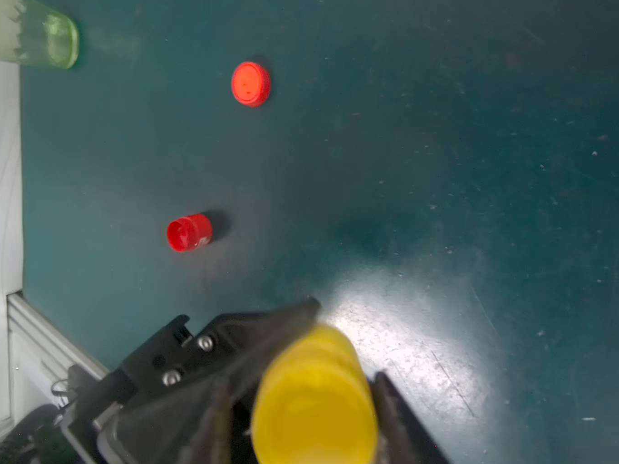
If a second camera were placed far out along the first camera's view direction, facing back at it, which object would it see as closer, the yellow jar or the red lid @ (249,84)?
The red lid

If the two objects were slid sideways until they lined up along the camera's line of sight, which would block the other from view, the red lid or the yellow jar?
The yellow jar

